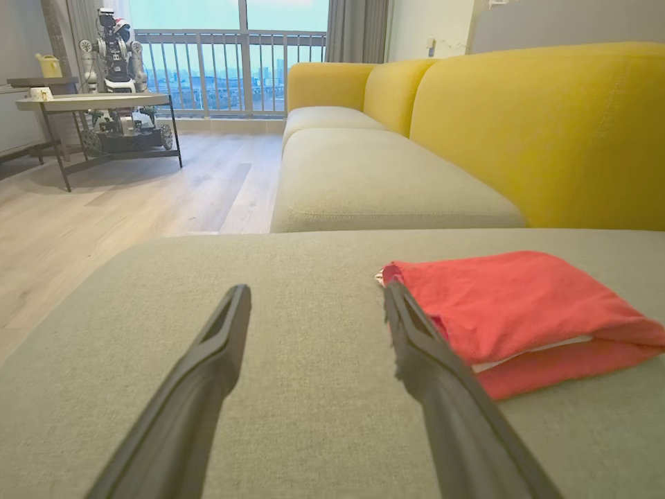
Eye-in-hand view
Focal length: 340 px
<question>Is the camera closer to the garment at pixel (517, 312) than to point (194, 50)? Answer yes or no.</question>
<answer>Yes.</answer>
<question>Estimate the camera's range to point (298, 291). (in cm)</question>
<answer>About 36.0 cm.</answer>
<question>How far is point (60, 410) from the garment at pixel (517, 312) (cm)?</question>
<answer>Best guess: 35.5 cm.</answer>
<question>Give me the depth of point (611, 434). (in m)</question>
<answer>Roughly 0.232 m from the viewpoint.</answer>
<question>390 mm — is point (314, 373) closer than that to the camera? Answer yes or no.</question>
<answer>Yes.</answer>
